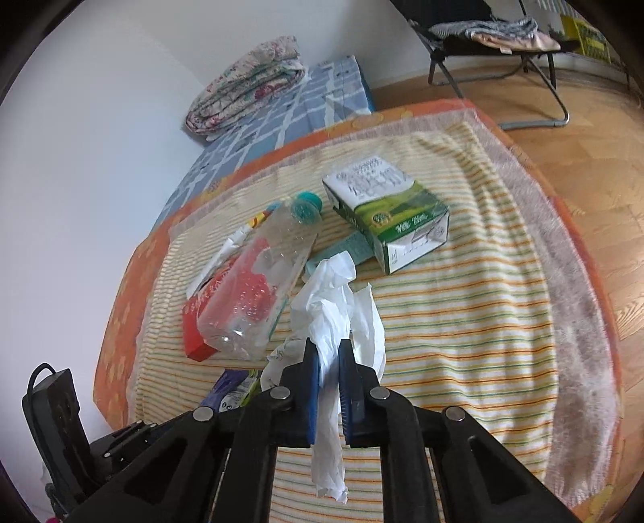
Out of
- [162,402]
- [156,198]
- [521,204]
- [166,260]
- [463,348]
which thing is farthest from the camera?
[156,198]

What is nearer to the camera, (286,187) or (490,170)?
(490,170)

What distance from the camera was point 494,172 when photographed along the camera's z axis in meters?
0.201

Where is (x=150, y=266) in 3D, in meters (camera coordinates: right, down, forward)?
(-0.481, -0.037, 0.563)

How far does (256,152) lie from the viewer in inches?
24.50

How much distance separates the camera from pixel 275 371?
0.453ft

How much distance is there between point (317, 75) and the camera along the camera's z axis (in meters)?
0.960

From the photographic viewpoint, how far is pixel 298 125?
0.582 m

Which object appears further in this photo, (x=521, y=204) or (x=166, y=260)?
(x=166, y=260)

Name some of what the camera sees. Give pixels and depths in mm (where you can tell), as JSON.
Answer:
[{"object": "crumpled white plastic bag", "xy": [333, 297], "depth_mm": 128}, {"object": "low orange-edged mattress", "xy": [117, 305], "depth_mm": 639}, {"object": "folded quilt", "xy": [250, 81], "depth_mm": 920}, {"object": "folding chair", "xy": [463, 11]}, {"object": "green milk carton", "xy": [390, 221], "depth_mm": 170}]

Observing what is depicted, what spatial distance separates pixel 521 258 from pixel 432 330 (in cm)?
10.1

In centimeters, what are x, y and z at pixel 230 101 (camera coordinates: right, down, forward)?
(-50.8, -96.3, 101.0)

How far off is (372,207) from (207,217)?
37.4cm

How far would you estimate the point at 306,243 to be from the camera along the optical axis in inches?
10.27

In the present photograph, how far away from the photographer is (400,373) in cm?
16.3

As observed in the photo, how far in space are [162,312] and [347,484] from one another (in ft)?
1.260

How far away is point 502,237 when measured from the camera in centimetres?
17.2

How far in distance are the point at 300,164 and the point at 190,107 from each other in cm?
123.1
